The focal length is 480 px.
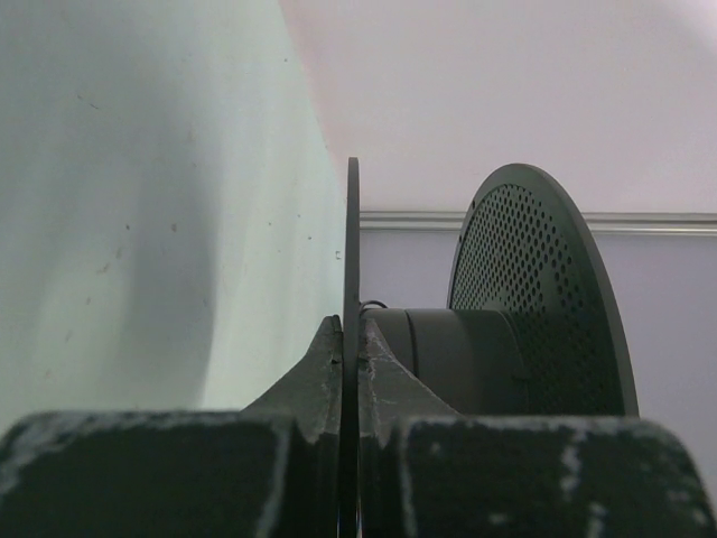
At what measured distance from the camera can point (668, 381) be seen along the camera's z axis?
79.3cm

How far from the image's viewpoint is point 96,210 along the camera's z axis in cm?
18.7

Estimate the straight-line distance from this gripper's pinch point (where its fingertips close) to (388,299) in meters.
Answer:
0.733

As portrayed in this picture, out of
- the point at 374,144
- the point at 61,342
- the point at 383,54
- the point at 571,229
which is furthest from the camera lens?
the point at 374,144

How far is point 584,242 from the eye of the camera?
134 millimetres

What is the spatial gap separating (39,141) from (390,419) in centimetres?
15.3

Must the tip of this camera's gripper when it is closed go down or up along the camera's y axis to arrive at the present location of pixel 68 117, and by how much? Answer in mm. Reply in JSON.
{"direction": "up", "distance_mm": 74}

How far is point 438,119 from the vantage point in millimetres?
611

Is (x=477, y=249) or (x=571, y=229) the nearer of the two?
(x=571, y=229)

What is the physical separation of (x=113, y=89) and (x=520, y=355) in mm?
190

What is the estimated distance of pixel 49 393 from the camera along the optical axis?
0.165 m

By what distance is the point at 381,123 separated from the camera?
0.626 meters

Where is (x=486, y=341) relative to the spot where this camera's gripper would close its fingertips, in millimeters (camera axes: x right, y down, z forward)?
(49, 8, 30)

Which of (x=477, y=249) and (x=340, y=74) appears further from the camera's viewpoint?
(x=340, y=74)

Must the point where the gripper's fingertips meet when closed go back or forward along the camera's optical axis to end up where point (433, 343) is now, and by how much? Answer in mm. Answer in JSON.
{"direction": "forward", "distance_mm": 29}

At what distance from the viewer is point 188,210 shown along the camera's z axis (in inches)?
10.40

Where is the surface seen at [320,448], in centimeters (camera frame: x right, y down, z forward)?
(-0.3, 1.7, 4.4)

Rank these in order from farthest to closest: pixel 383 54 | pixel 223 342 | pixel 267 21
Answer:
pixel 383 54, pixel 267 21, pixel 223 342

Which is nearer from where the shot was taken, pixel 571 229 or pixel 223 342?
pixel 571 229

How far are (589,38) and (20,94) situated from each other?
49.4cm

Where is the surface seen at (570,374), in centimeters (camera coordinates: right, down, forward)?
(6.0, 3.0, 13.6)

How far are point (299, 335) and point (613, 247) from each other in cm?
63.5

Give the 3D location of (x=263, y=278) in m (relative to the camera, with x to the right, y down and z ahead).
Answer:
(-0.077, 0.008, 0.393)

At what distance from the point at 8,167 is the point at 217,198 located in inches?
6.20

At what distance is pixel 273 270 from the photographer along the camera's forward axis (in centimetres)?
42.0

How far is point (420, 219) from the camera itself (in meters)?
0.894

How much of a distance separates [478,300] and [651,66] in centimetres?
44.8
